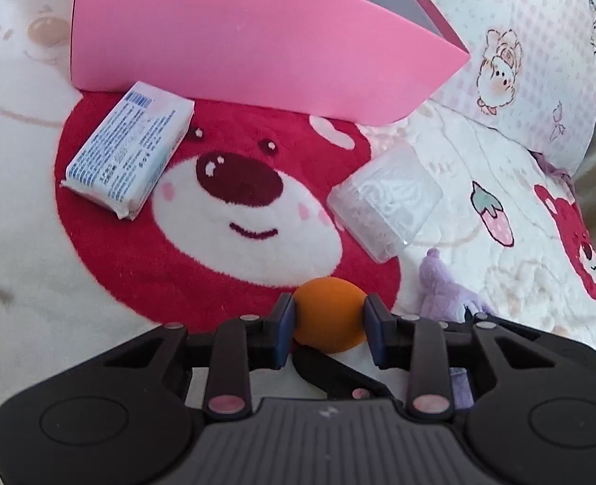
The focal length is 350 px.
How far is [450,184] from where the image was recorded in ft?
1.032

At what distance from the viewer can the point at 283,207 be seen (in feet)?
0.684

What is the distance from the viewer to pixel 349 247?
0.721 ft

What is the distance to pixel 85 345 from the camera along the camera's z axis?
0.123m

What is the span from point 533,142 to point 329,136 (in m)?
0.445

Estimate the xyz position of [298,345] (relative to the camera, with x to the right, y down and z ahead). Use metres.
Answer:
(0.000, 0.049, 0.161)

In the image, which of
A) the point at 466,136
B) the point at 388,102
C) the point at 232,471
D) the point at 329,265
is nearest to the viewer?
the point at 232,471

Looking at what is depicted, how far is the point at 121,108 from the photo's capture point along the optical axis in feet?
0.537

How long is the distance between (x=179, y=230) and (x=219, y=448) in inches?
5.30

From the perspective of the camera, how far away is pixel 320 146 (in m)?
0.251

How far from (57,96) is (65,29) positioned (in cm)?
8.0

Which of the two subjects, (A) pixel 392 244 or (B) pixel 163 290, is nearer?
(B) pixel 163 290

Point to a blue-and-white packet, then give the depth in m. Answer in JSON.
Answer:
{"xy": [130, 155], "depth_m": 0.154}

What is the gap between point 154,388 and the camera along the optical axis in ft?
0.216

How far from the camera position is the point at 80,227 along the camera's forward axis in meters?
0.145

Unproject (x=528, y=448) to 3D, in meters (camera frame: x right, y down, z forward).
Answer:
(0.038, 0.037, 0.043)

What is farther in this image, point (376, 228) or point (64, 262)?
point (376, 228)

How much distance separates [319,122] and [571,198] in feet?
1.758

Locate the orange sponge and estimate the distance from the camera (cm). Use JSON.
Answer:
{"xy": [330, 319], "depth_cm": 14.7}

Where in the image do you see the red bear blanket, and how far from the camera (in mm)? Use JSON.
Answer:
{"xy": [239, 270], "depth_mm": 176}

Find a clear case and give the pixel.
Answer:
(386,202)
